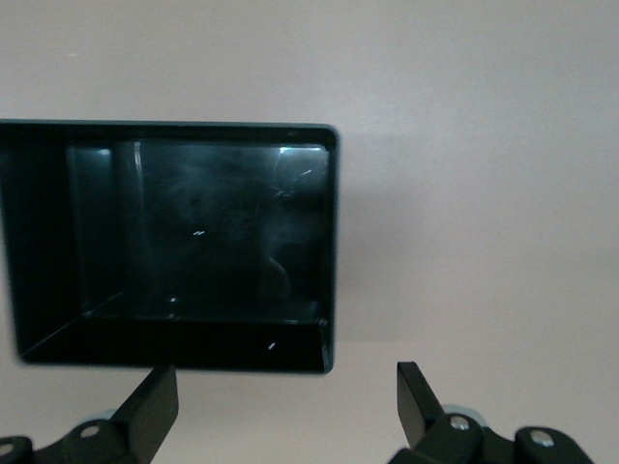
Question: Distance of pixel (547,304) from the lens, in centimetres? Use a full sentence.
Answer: The z-distance from the camera to pixel (547,304) is 45.2 cm.

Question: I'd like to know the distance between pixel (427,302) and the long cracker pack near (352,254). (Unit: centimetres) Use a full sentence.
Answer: This image doesn't seem to have a long cracker pack in it.

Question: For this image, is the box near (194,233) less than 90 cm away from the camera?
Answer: Yes

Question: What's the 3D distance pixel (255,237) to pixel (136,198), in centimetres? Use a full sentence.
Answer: From pixel (255,237) to pixel (136,198) it is 14.8 cm.

